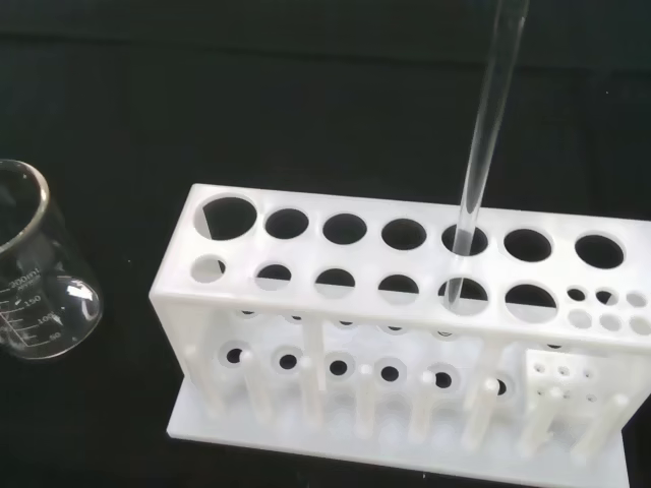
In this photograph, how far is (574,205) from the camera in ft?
1.374

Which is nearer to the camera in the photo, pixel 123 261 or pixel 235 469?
pixel 235 469

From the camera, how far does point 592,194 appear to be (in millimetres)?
424

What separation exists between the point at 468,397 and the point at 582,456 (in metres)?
0.060

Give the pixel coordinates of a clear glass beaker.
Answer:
[38, 276]

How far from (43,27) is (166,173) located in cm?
23.7

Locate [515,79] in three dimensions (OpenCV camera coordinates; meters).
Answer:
(0.150, -0.133, 0.503)

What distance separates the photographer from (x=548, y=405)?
0.887 feet

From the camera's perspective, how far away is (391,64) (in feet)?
1.711

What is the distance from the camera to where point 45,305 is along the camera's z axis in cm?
32.9

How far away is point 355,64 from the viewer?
1.716 feet

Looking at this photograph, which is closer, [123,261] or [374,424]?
[374,424]

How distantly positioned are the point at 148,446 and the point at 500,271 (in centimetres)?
20.0

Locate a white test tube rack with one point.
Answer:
(408, 306)

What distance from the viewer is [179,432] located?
1.064 feet

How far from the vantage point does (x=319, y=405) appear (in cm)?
30.5

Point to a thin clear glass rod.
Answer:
[486,131]

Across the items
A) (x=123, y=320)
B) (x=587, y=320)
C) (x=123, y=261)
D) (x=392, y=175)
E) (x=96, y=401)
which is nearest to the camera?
(x=587, y=320)

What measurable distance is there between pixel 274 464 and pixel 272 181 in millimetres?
200

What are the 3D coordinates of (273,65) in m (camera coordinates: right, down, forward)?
(-0.047, -0.151, 0.526)
